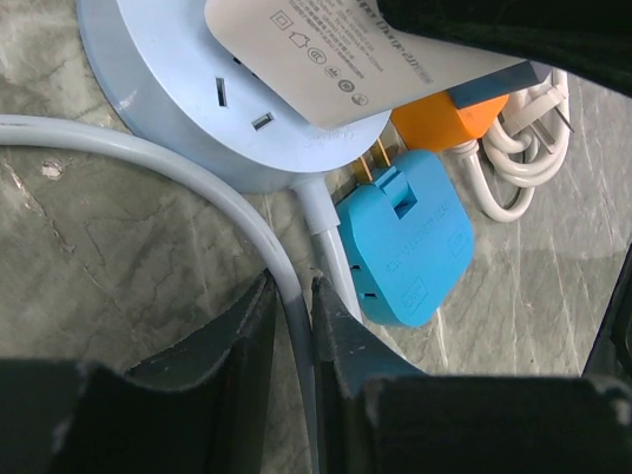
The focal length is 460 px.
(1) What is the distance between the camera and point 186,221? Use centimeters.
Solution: 13.9 centimeters
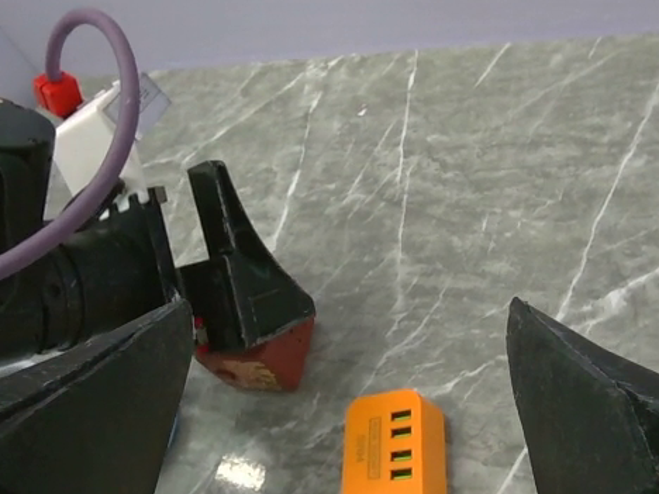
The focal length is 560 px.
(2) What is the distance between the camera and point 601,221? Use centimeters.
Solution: 37.1 centimeters
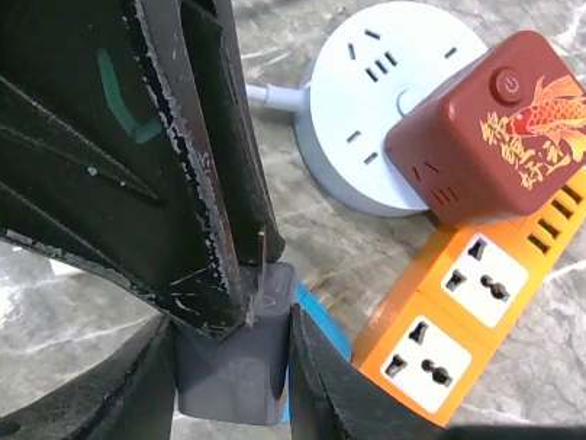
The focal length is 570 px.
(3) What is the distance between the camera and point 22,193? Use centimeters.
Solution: 11.1 centimeters
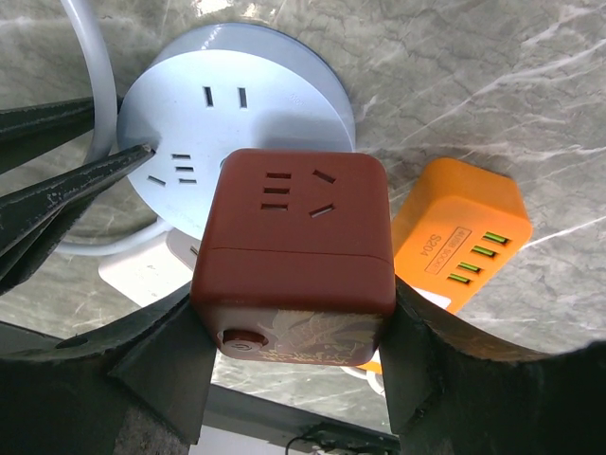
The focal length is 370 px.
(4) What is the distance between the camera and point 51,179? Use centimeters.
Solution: 12.0 centimeters
